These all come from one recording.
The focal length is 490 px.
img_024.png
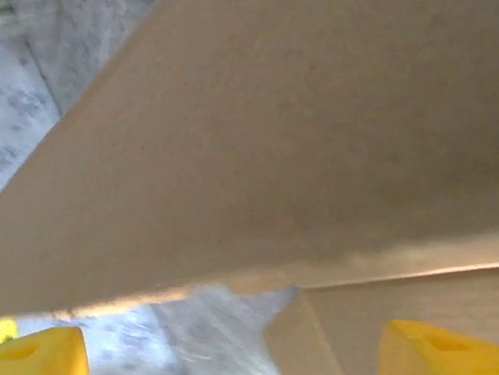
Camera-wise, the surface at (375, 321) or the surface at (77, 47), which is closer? surface at (375, 321)
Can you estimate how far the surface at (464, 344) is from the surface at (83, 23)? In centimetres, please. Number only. 48.3
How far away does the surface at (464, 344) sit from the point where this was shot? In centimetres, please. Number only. 8.2
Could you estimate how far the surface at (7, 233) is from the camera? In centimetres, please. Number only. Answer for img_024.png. 15.3
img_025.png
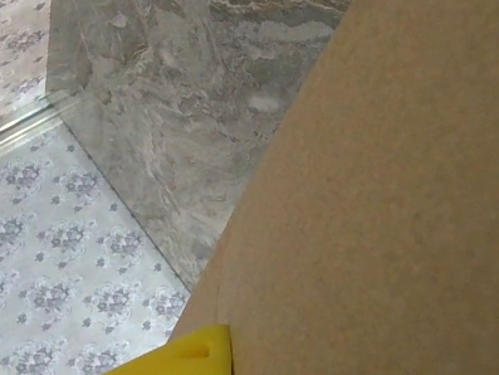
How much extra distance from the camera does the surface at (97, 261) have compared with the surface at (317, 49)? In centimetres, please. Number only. 44.6
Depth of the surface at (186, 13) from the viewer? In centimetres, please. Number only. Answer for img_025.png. 35.9
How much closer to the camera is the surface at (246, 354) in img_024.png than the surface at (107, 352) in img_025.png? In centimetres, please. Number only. 21.7
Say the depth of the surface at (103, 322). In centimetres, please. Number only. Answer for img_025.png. 71.2
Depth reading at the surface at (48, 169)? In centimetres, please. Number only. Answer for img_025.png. 74.2
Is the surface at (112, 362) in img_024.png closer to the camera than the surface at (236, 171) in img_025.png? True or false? false
